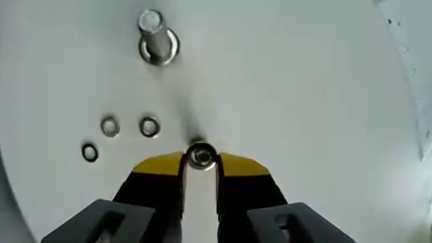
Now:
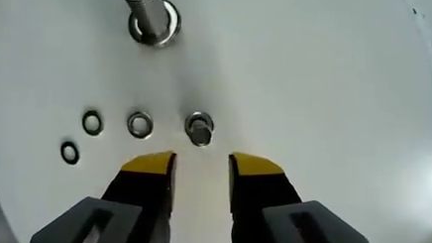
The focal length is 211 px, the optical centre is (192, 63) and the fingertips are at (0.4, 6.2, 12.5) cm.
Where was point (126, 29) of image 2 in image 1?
[135, 49]
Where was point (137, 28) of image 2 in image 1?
[145, 50]
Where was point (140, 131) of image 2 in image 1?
[149, 131]
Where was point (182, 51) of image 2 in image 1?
[182, 68]
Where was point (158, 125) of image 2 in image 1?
[164, 126]
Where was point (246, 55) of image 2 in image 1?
[234, 70]
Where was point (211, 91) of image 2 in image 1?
[208, 100]
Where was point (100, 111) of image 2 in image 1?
[116, 116]
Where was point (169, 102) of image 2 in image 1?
[173, 109]
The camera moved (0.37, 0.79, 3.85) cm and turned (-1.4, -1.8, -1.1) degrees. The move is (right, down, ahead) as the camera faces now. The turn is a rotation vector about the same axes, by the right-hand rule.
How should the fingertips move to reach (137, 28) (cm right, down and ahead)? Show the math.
Match in image 1: (145, 50)
Lens distortion: too large to triangulate
Depth by eye ≈ 13.8 cm
Right of the camera ≈ -3.8 cm
Down from the camera ≈ -2.4 cm
From the fingertips = (right, down, depth) - fingertips = (-3.8, -2.4, 13.8) - (0.4, 6.2, 12.5) = (-4.2, -8.6, 1.3) cm
Between the fingers? no
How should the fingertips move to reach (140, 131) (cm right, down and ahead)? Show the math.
Match in image 1: (149, 131)
Lens distortion: small
Without the rotation = (149, 131) rotated by (1.4, 1.8, 1.1) degrees = (155, 124)
Shift in x = 155 - 140 = 15 px
Pixels from centre = 155 - 192 = -37 px
Depth = (focal length · move right - pixels from centre · move ahead) / shift = (211 · 0.37 - (-37) · 3.85) / 15 = (78.07 - (-142.45)) / 15 = 220.52 / 15 = 14.7 cm
Right of the camera ≈ -3.9 cm
Down from the camera ≈ 5.0 cm
From the fingertips = (right, down, depth) - fingertips = (-3.9, 5.0, 14.7) - (0.4, 6.2, 12.5) = (-4.3, -1.2, 2.2) cm
Between the fingers? no
